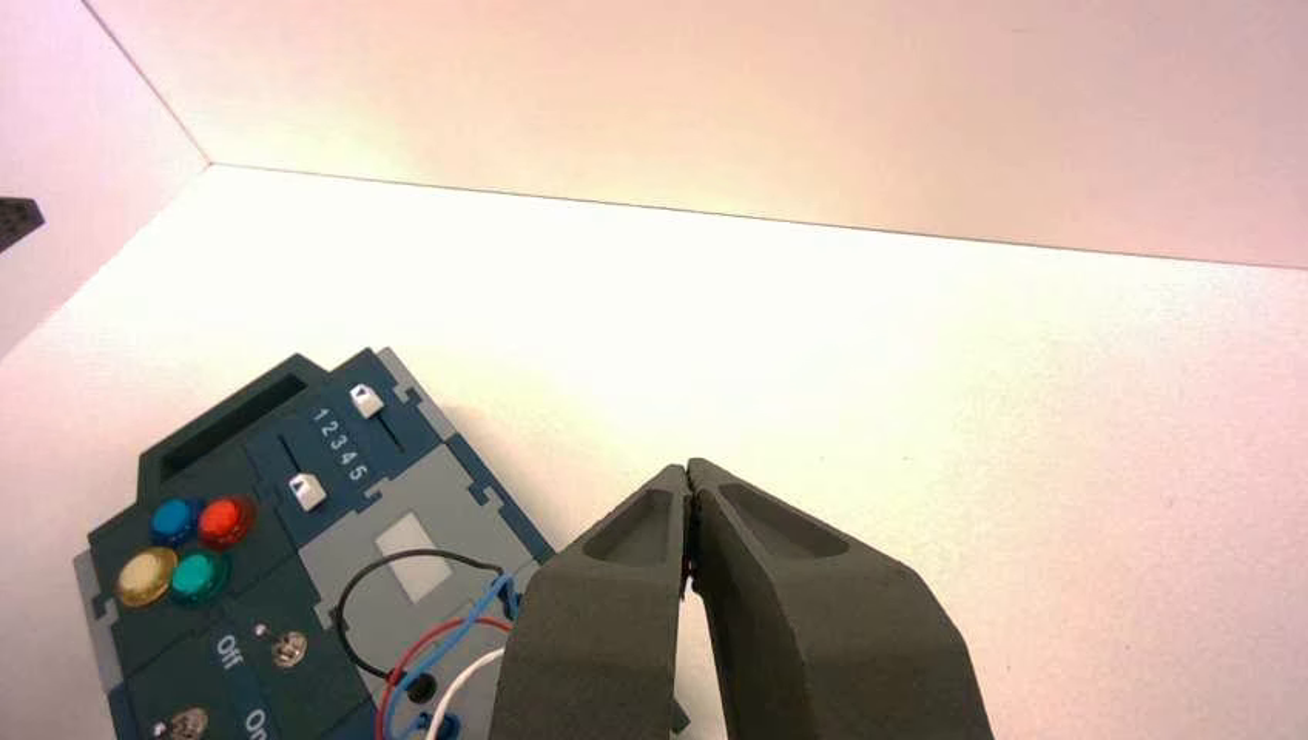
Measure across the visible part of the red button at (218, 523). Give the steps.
Real size ≈ 2.9 cm
Edge pixels: (199, 523), (252, 523)
Apparent size = 252 - 199 = 53 px
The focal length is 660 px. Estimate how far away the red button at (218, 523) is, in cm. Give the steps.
Distance = focal length × real size / apparent size = 660 × 2.9 / 53 = 36.1 cm
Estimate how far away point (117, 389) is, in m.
0.592
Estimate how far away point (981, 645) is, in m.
0.358
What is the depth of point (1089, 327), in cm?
46.5
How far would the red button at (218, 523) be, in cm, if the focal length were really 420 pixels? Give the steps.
Distance = focal length × real size / apparent size = 420 × 2.9 / 53 = 23.0 cm
